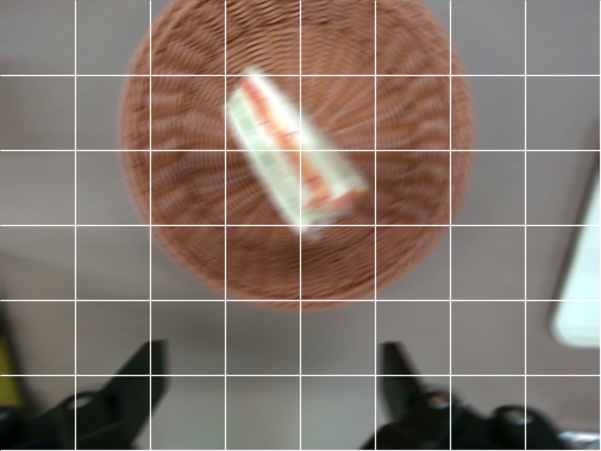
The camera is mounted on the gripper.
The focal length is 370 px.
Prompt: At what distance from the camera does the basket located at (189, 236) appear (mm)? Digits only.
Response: 351

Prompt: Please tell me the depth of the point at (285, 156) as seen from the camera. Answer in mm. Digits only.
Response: 257

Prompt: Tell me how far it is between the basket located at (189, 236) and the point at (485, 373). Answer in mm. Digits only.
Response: 385

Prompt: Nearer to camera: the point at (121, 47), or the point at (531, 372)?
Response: point at (121, 47)

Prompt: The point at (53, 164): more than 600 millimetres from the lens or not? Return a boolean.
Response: False

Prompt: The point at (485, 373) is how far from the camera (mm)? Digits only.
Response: 443

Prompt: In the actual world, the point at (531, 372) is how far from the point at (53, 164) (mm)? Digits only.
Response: 588

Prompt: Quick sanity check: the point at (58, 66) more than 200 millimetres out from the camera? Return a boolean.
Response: True

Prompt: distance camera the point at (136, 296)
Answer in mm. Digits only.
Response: 421

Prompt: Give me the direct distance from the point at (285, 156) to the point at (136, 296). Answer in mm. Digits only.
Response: 275

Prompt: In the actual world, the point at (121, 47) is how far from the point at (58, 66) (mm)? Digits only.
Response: 64

